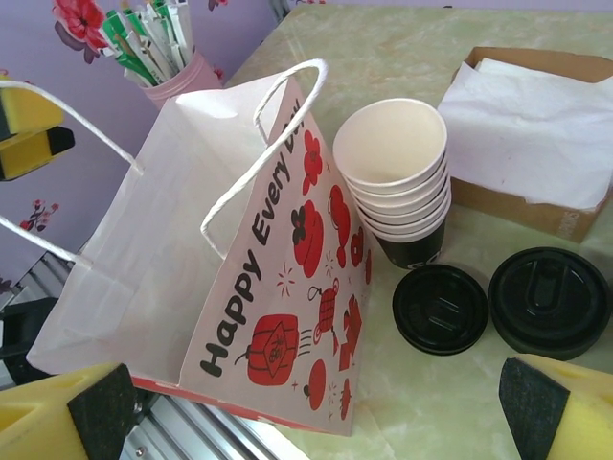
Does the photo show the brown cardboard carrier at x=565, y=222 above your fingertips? Yep
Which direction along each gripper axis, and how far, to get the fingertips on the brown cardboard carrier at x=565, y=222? 0.254 meters to the right, 0.075 meters down, 0.269 meters forward
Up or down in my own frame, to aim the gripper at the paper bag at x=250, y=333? Down
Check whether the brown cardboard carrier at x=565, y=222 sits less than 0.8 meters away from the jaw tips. Yep
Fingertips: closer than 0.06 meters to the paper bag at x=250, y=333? Nope
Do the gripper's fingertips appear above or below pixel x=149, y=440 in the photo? Above
